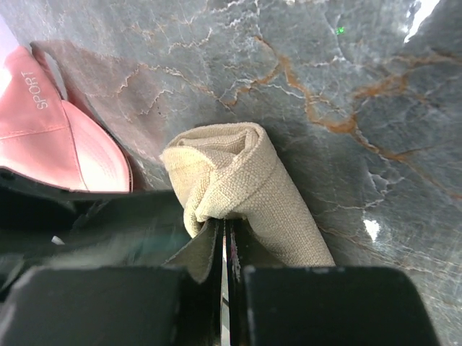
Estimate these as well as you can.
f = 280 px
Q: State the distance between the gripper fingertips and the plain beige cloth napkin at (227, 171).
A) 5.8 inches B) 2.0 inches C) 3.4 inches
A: B)
